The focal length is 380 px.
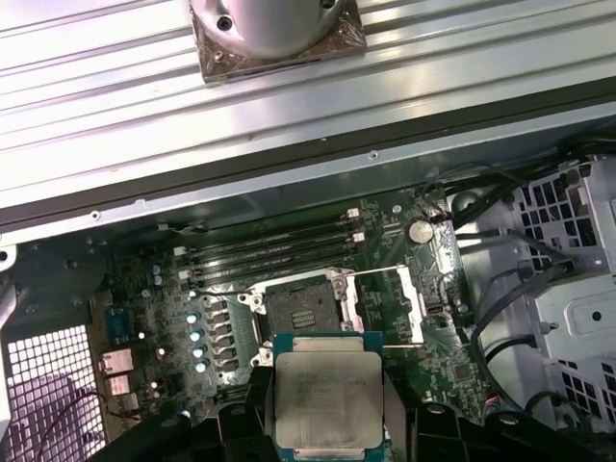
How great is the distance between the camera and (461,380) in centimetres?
31.9

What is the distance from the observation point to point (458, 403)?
317 millimetres

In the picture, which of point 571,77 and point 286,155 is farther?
point 571,77

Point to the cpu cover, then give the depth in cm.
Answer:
[387, 306], 32.4 cm

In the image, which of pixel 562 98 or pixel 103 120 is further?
pixel 103 120

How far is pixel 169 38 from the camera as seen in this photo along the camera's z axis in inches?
14.70

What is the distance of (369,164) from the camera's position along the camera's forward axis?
184 mm

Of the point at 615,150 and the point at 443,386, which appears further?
the point at 443,386

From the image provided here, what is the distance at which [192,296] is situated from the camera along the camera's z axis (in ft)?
1.068

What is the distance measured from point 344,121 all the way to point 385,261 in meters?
0.138

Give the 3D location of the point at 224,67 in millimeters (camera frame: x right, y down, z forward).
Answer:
(-77, -158, 360)

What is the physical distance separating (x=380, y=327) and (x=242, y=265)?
0.129 m

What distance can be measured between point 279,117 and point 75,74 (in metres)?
0.206

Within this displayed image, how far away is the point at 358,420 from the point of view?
151mm

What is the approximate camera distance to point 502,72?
36.1cm

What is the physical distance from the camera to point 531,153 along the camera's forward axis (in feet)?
1.022

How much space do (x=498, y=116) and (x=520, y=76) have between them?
0.756 feet

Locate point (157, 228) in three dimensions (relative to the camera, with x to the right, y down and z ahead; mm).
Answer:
(-111, -5, 286)
